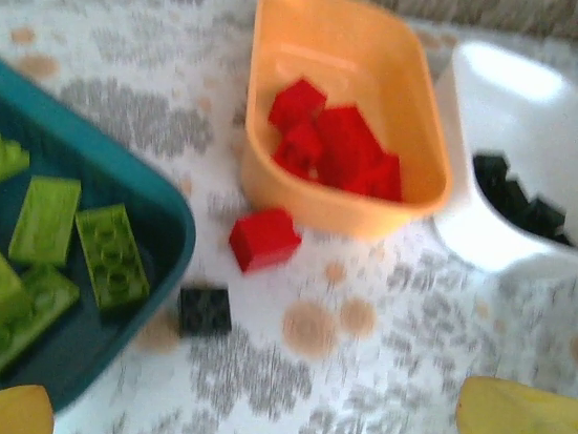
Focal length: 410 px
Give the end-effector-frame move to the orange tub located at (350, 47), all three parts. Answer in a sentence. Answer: Along the gripper's own axes, the orange tub is offset from the fingertips by 0.106 meters to the right, 0.079 meters up and 0.406 meters forward.
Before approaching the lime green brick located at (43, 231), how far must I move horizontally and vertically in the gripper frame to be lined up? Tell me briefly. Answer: It's 0.129 meters to the left and 0.027 meters down.
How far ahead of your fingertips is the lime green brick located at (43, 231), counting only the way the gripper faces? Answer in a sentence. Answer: To be level with the lime green brick located at (43, 231), the gripper must still advance 0.165 meters.
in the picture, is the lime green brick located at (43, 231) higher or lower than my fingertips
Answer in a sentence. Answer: The lime green brick located at (43, 231) is higher in the picture.
